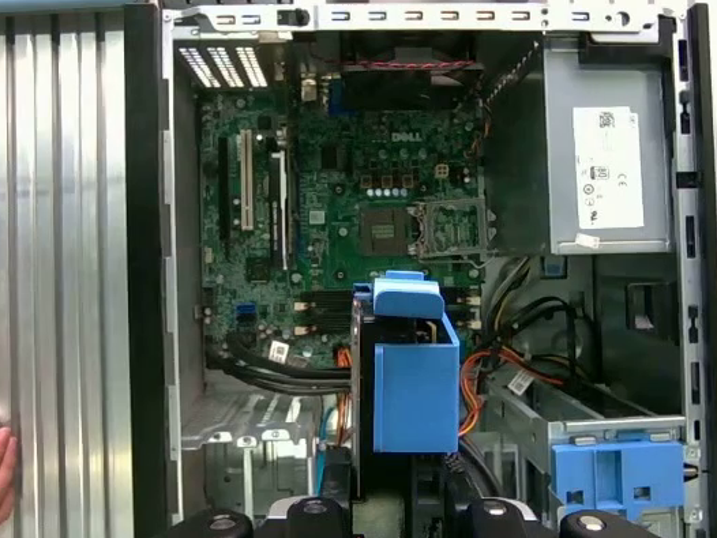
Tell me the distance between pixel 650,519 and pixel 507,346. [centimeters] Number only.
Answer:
16.7
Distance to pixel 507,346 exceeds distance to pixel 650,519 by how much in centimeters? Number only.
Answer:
12.9
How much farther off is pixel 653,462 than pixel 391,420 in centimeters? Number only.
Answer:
20.5
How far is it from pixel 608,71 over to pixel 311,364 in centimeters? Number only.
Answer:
31.8
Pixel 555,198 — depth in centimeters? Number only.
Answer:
33.9
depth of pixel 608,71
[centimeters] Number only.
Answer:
34.0
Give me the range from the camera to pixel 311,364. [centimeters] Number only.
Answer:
46.8
